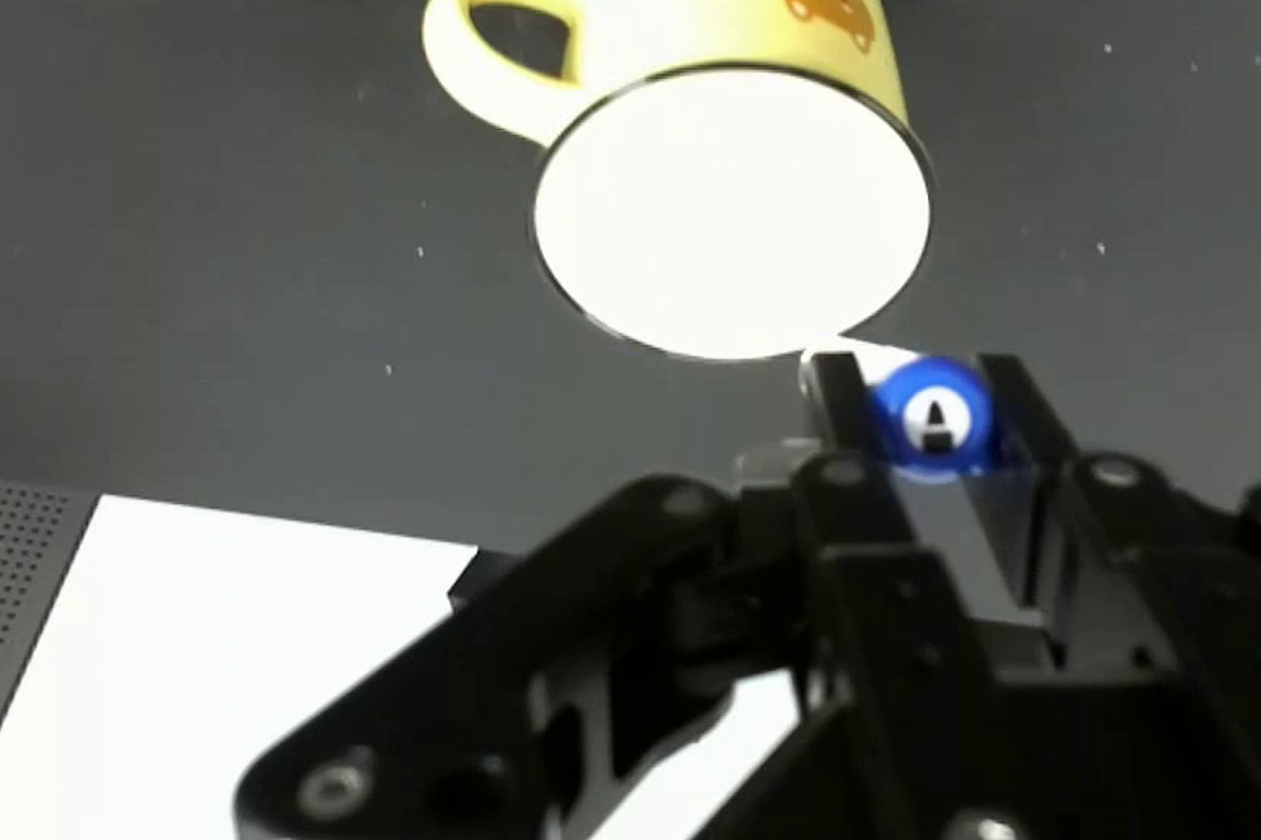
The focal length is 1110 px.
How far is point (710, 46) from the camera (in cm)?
23.5
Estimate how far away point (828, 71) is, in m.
0.23
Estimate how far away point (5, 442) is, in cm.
46.5
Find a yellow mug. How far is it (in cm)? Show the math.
Location: (733, 194)
Opposite edges: (540, 176), (898, 77)
Apparent size = √((898 - 540)² + (176 - 77)²) = 371 px
Physical size ≈ 8.4 cm
Distance = focal length × physical size / apparent size = 1110 × 8.4 / 371 = 25.1 cm
